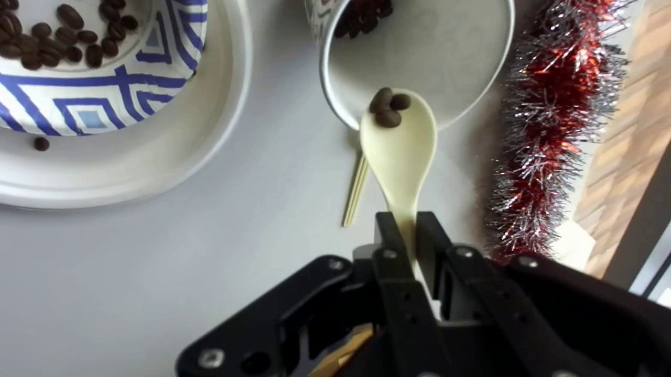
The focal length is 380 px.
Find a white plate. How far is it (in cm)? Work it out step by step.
Position in the image: (117, 166)
Endpoints: (11, 204), (252, 56)
Size in the image = sqrt((252 - 11)^2 + (204 - 56)^2) = 283 px
Physical size: about 19.2 cm
Distance from the camera = focal length * physical size / size in the image = 380 * 19.2 / 283 = 25.8 cm
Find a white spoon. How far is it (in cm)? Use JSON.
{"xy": [399, 147], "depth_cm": 17.2}
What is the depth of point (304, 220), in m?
0.374
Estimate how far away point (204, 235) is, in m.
0.345
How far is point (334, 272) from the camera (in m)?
0.115
